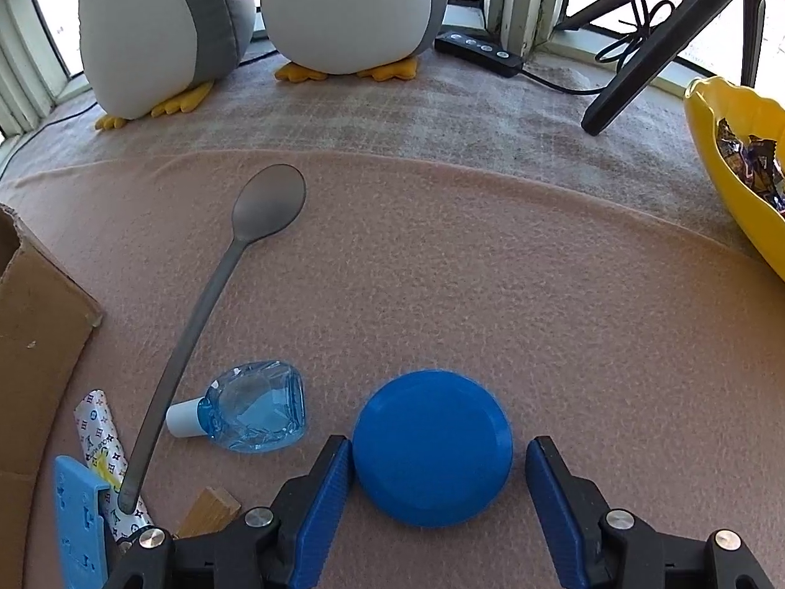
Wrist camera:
Input: In the photo, is the blue disc right or left of the yellow bowl at [710, 99]?
Output: left
Input: Estimate the width of the blue disc: is it below 11 centimeters?
Output: yes
Input: Which direction on screen, down or up, brings the blue disc to the yellow bowl at [710, 99]?
Output: up
